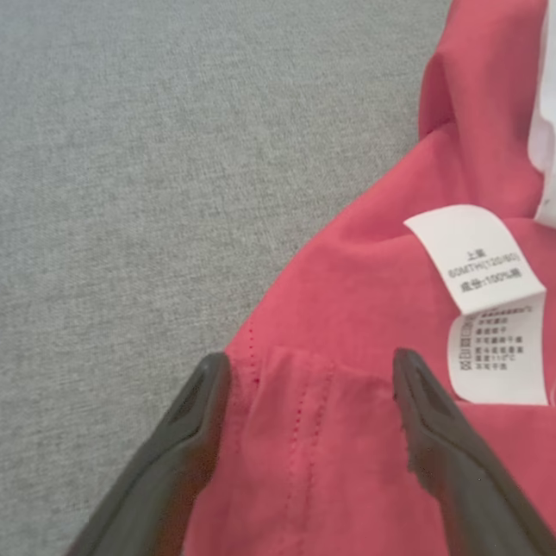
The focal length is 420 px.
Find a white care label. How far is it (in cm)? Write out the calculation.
Position in the image: (495, 288)
Opposite edges: (460, 204), (517, 403)
Span in the image = √((517 - 460)² + (403 - 204)²) = 207 px
Actual span ≈ 5.7 cm
Depth = focal length · actual span / span in the image = 420 · 5.7 / 207 = 11.6 cm
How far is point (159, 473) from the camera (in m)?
0.072
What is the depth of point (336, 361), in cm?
10.8
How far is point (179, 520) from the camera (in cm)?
7.2
